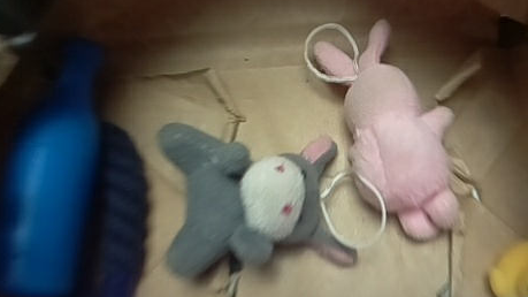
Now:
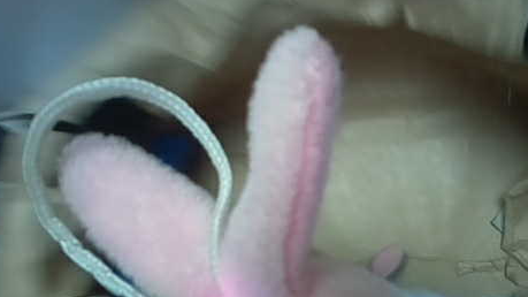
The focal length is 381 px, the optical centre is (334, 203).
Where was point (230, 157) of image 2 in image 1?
hidden
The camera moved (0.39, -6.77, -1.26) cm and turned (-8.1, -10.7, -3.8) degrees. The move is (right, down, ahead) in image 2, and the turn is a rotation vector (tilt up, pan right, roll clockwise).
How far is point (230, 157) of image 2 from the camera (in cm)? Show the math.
Same point in image 1: hidden, so can't triangulate
Depth ≈ 20.1 cm
